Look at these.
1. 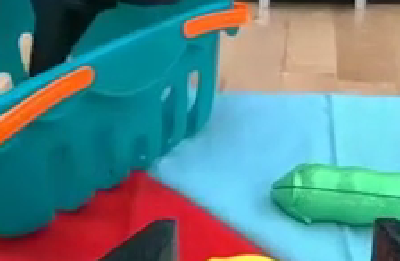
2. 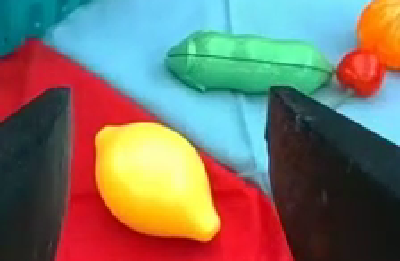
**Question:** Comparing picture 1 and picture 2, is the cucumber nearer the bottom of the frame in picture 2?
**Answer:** no

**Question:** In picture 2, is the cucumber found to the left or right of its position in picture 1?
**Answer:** left

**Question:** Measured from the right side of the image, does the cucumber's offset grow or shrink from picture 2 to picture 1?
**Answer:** shrink

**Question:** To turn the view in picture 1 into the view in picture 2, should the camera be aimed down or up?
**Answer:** down

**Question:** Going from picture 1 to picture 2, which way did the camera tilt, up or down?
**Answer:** down

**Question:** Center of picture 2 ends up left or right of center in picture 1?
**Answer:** right

